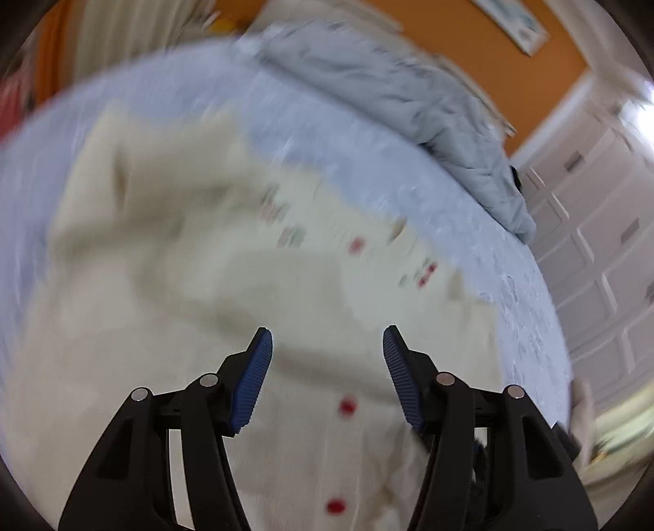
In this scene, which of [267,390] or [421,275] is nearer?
[267,390]

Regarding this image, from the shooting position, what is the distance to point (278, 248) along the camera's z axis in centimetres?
24.7

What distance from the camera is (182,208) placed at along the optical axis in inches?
8.38

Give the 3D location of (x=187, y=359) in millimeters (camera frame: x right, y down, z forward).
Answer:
(-99, 68, 150)

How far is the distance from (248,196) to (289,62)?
565 mm

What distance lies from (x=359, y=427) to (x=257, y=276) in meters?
0.16

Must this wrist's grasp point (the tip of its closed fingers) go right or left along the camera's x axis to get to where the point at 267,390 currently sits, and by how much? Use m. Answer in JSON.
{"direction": "left", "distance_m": 0.043}

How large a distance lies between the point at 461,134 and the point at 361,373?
918 millimetres

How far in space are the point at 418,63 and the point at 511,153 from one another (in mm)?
1292

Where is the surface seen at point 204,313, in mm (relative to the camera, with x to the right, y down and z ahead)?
(-94, 38, 175)

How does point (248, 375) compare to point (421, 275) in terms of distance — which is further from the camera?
point (421, 275)

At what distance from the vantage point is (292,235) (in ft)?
0.87

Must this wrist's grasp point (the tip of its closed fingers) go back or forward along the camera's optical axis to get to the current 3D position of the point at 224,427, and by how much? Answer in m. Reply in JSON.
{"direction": "back", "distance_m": 0.070}

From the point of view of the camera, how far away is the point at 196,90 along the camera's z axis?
342 millimetres

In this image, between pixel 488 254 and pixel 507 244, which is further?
pixel 507 244

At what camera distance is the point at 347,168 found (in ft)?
1.34

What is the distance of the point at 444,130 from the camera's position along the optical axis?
2.177 feet

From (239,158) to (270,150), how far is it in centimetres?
6.0

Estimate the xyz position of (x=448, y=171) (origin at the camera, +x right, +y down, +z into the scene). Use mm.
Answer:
(431, -329, 765)

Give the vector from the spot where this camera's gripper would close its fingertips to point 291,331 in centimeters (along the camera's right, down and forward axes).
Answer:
(-2.9, 2.1, 7.5)

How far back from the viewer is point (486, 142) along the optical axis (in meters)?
1.05

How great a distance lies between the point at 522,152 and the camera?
5.093 feet

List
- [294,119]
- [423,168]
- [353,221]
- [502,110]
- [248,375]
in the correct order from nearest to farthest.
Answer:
[248,375]
[353,221]
[294,119]
[423,168]
[502,110]

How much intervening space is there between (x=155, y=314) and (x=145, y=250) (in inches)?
2.29

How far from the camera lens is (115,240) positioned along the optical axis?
0.16 metres

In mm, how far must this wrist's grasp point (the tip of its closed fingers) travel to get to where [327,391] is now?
91

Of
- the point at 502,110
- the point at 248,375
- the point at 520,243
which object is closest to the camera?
the point at 248,375
